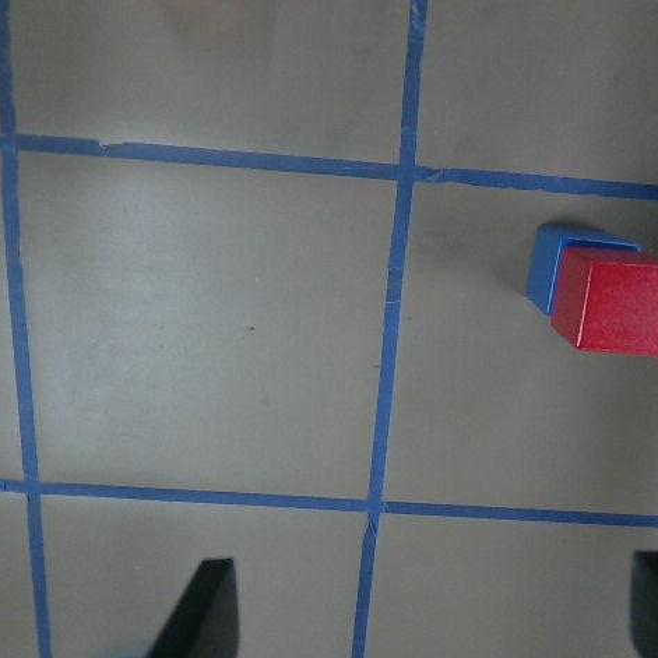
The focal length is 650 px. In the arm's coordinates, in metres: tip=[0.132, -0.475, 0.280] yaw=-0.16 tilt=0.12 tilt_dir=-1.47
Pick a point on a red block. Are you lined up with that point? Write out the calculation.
Red block: pixel (616, 294)
Where the gripper would land: (386, 327)
Gap right in the picture ~ 0.117 m
Gap up in the picture ~ 0.035 m
Picture right, in the arm's axes = (cos(yaw), sin(yaw)) = (cos(-0.16), sin(-0.16)) = (0.987, -0.159)
Picture up, in the arm's axes = (-sin(yaw), cos(yaw)) = (0.159, 0.987)
Move = gap right * picture right + gap up * picture up = 0.117 * (0.987, -0.159) + 0.035 * (0.159, 0.987) = (0.121, 0.016) m
Target = tip + move = (0.132, -0.475) + (0.121, 0.016) = (0.253, -0.459) m
Length of the move = sqrt(0.121**2 + 0.016**2) = 0.122 m
Lined up (within 0.02 m)? 0.122 >= 0.02, so no
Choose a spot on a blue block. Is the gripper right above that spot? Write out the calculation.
Blue block: pixel (553, 236)
Where the gripper would land: (386, 327)
Gap right in the picture ~ 0.101 m
Gap up in the picture ~ 0.060 m
Picture right, in the arm's axes = (cos(yaw), sin(yaw)) = (cos(-0.16), sin(-0.16)) = (0.987, -0.159)
Picture up, in the arm's axes = (-sin(yaw), cos(yaw)) = (0.159, 0.987)
Move = gap right * picture right + gap up * picture up = 0.101 * (0.987, -0.159) + 0.060 * (0.159, 0.987) = (0.109, 0.043) m
Target = tip + move = (0.132, -0.475) + (0.109, 0.043) = (0.241, -0.432) m
Length of the move = sqrt(0.109**2 + 0.043**2) = 0.117 m
Lined up (within 0.02 m)? 0.117 >= 0.02, so no
